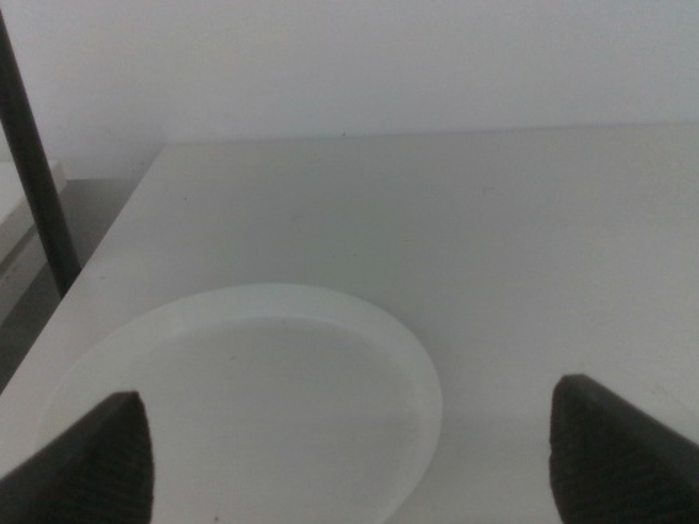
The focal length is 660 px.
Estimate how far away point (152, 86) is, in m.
0.610
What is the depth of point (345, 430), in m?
0.314
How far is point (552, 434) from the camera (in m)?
0.117
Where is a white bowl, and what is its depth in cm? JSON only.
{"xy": [249, 395], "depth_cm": 33.9}
